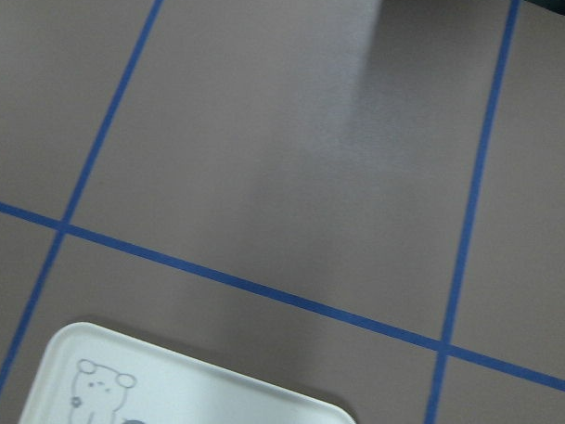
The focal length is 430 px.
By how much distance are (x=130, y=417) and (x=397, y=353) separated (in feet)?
0.86

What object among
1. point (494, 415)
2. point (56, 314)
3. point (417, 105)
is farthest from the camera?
point (417, 105)

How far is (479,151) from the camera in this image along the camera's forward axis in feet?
1.49

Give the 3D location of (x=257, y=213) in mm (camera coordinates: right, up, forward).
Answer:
(-26, -2, 449)

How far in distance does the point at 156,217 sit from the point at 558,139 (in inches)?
17.17

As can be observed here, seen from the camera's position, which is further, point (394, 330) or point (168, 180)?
point (168, 180)

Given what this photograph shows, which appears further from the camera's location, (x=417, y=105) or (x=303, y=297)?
(x=417, y=105)

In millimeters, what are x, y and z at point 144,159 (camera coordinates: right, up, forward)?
(-151, 58, 467)

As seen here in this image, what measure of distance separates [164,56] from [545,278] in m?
0.47

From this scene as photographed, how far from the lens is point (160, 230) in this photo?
17.64 inches

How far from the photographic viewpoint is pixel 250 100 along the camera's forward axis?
477 millimetres

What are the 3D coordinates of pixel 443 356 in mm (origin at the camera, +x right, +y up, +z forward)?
(155, -139, 411)

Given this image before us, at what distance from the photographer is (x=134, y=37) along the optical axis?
50.0cm

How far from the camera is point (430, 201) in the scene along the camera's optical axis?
1.459ft

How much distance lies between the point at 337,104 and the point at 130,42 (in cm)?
25.3

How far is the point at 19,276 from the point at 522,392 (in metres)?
0.51

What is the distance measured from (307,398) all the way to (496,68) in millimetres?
406

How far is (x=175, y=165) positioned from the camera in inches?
18.25

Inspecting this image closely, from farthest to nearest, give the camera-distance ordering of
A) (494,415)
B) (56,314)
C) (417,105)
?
(417,105), (56,314), (494,415)

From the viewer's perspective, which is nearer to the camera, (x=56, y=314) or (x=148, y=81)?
(x=56, y=314)

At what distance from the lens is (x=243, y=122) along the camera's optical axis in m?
0.47

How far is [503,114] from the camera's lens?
0.46 m

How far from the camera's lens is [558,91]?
0.47 metres
